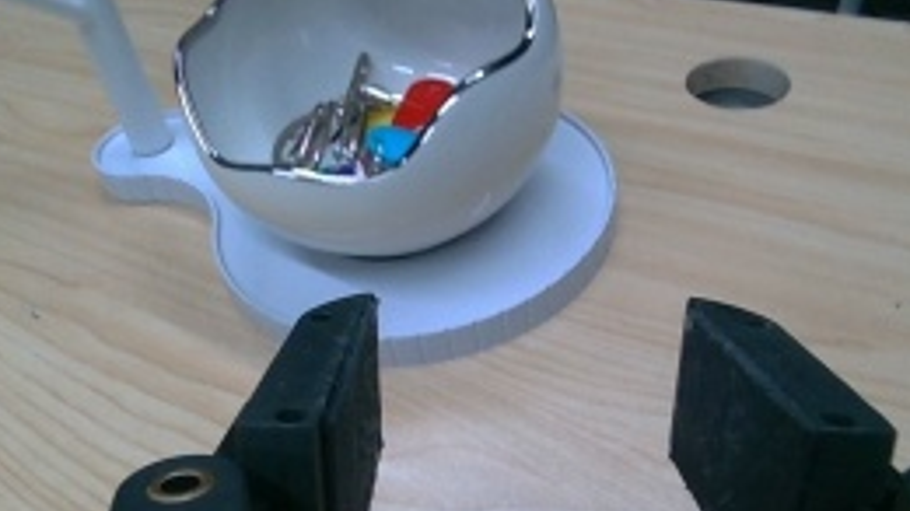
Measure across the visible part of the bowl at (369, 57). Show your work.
True size ≈ 13.1 cm
Edges: (176, 84), (558, 84)
Size in pixels = 558 − 176 = 382 px
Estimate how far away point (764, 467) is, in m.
0.08
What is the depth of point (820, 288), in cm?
27.6
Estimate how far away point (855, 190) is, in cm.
31.0
